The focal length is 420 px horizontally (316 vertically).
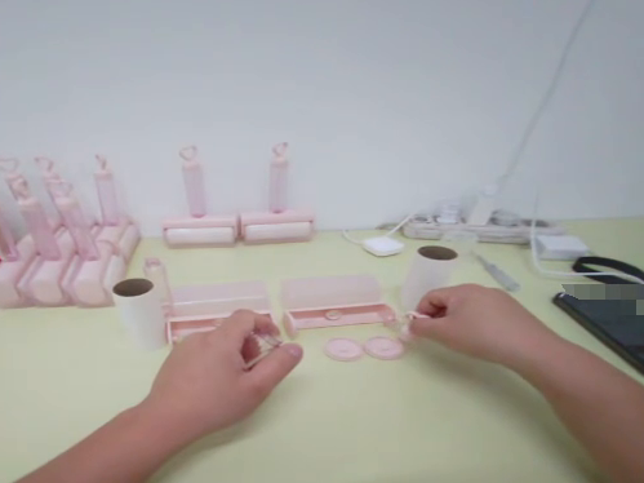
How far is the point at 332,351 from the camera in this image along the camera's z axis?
1.405 ft

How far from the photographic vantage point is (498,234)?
737mm

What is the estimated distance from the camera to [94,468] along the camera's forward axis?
0.201 metres

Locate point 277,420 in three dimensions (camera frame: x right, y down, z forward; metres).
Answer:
(-0.036, 0.206, 0.341)

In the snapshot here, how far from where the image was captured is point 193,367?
0.256m

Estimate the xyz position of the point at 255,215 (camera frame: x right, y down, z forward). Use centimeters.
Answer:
(-10.4, -5.5, 67.2)

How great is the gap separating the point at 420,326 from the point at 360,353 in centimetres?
7.3

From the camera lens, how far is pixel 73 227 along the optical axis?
48.2cm

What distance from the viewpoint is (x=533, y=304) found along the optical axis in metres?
0.562

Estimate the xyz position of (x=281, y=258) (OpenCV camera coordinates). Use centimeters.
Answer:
(-6.0, 3.2, 62.2)

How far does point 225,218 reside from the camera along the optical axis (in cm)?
65.6

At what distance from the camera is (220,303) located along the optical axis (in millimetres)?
475

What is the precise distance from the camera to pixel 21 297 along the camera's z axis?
451 millimetres

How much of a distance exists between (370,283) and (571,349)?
24.5 centimetres
